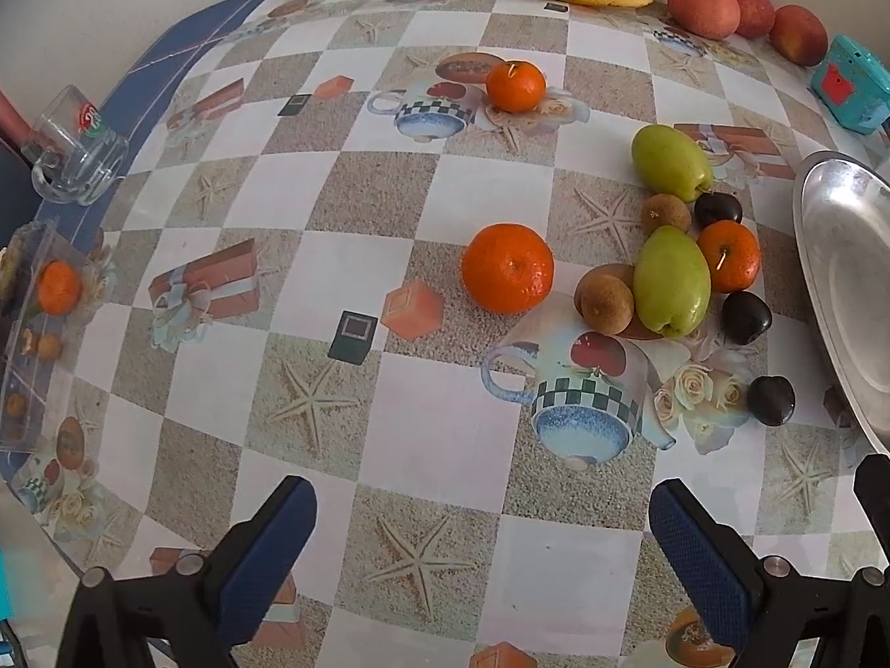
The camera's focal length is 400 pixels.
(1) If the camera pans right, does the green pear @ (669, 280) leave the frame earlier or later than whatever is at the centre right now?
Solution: Later
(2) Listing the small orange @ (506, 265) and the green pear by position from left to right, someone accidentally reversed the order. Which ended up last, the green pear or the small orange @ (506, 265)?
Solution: The small orange
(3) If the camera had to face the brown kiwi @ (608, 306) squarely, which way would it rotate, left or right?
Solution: Right
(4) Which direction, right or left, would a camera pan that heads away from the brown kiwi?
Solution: Left
